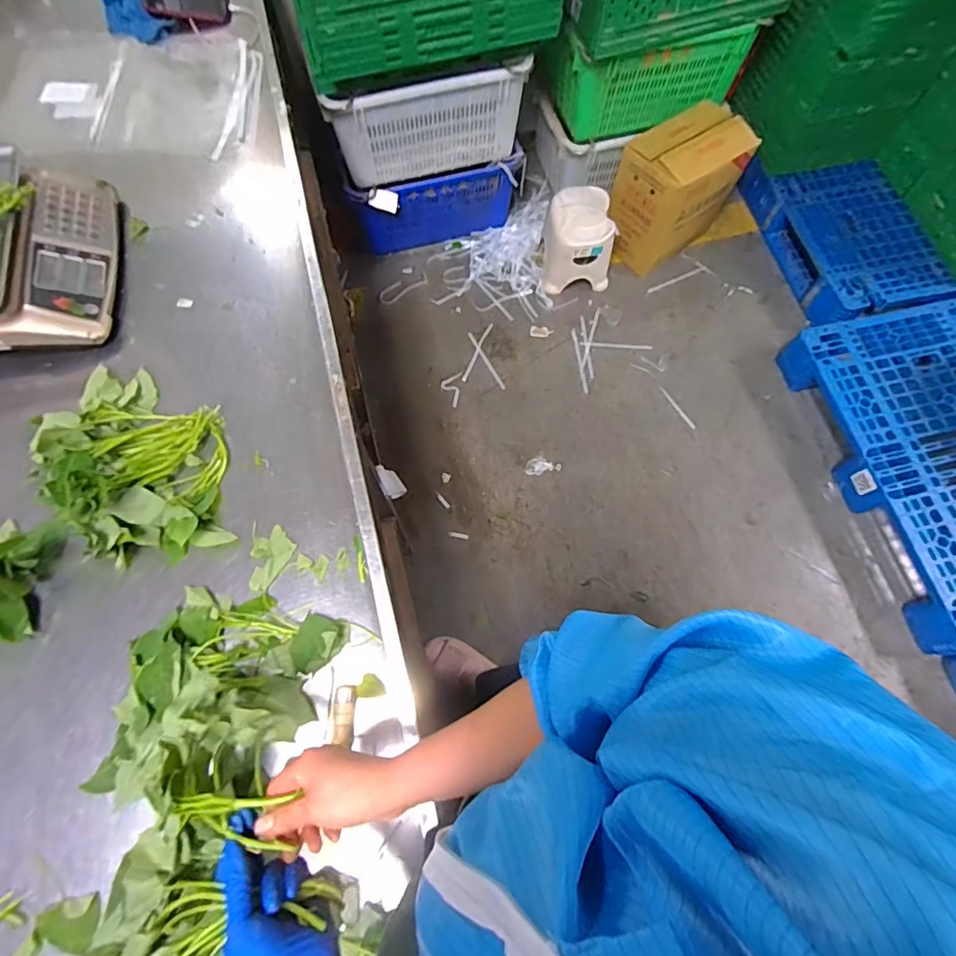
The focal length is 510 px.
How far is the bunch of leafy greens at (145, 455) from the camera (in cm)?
72.7
